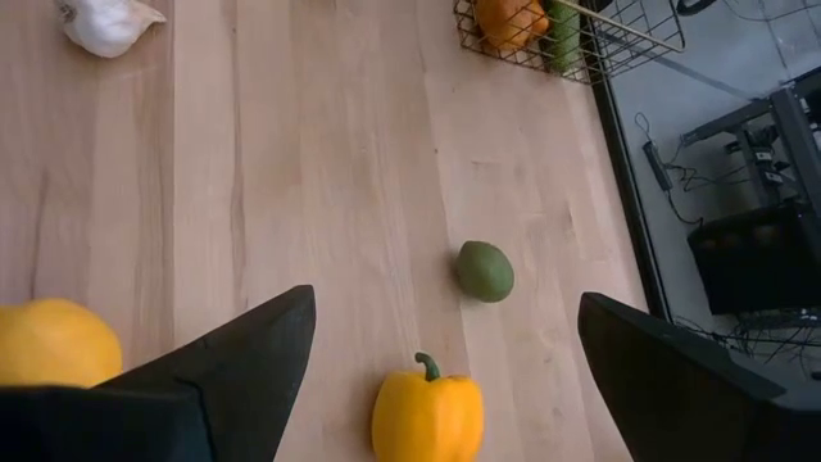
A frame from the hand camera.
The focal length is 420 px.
How wide is the green fruit near column 482, row 263 from the gripper's point of view?
Answer: 5.1cm.
Distance of the garlic bulb near column 104, row 23 relative to the yellow pepper near column 429, row 416?
Answer: 33.2cm.
Pick the farther one: the yellow pepper near column 429, row 416 or the green fruit near column 482, row 263.
Answer: The green fruit.
